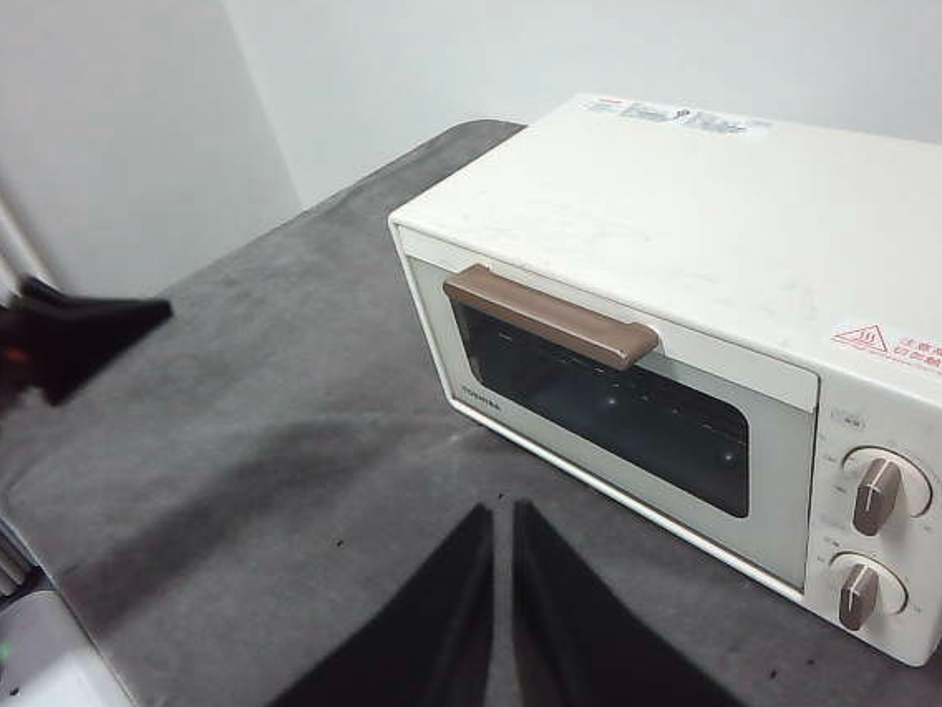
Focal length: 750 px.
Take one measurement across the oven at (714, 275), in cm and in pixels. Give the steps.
Real span: about 27.6 cm
Edges: (678, 535), (737, 117)
Span in the image = sqrt((737 - 678)^2 + (535 - 117)^2) = 422 px
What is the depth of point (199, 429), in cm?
67.8
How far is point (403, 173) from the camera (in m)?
1.02
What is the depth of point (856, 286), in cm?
34.6
